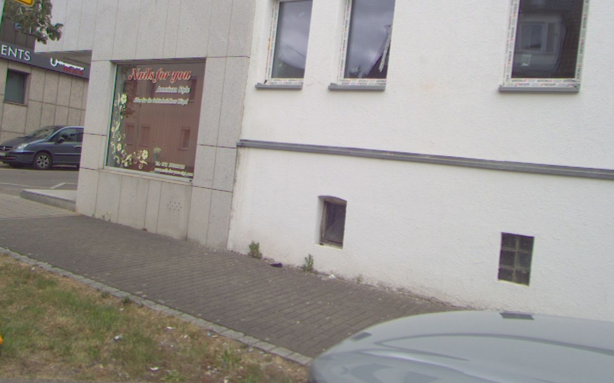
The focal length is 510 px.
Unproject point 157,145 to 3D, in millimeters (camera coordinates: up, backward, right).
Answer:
(787, -8973, -2643)

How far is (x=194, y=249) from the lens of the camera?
24.7ft

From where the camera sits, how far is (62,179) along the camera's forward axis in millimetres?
16364

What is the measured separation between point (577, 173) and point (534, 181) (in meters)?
0.41

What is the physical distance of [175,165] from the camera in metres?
8.54

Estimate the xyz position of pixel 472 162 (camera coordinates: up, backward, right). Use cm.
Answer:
(32, -573, 189)

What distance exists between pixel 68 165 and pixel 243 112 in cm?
1448

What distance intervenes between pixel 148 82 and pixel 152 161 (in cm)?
135

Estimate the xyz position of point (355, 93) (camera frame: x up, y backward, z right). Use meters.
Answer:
(1.23, -6.55, 0.63)

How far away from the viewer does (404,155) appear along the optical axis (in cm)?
614

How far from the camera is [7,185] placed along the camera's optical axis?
13.4 metres

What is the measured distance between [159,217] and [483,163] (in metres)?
5.19

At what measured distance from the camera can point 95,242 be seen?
7375 millimetres

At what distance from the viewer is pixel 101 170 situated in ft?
30.5

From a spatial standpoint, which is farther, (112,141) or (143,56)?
(112,141)

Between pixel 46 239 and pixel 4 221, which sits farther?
pixel 4 221

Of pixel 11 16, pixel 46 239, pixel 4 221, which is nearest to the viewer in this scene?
pixel 11 16

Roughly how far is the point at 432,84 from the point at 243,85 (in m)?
2.83

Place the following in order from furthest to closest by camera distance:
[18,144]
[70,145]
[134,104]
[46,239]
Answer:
[70,145]
[18,144]
[134,104]
[46,239]

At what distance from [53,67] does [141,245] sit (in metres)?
18.0

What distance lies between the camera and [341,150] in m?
6.62

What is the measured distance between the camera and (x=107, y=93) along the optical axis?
30.2ft

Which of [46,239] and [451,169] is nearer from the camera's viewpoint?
[451,169]
